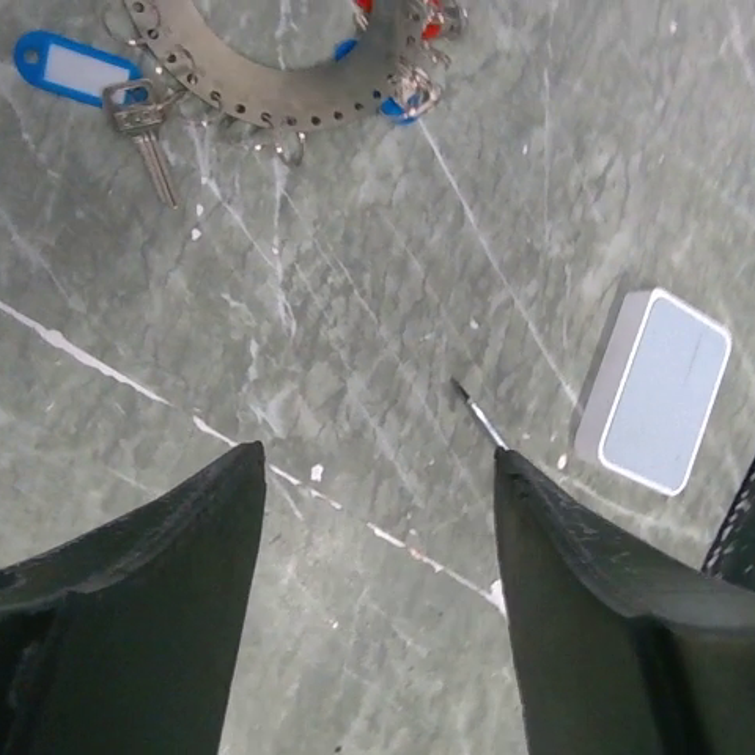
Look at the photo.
Prompt: In a smallest-to-largest lineup, would putting the grey box at [669, 346] before the blue tag at [62, 66] be a mistake?
Response: Yes

Prompt: If this photo were cropped to just its right half, would most of the grey box at [669, 346] survive the crop?
Response: Yes

Prompt: To put the grey box at [669, 346] dead centre, is aiming the camera a bit more to the right the correct fix?
Response: Yes

Prompt: Claim one: the grey box at [669, 346] is longer than the blue tag at [62, 66]. Claim two: the grey box at [669, 346] is shorter than the blue tag at [62, 66]. Which one can be rejected, claim two or claim one?
Response: Claim two

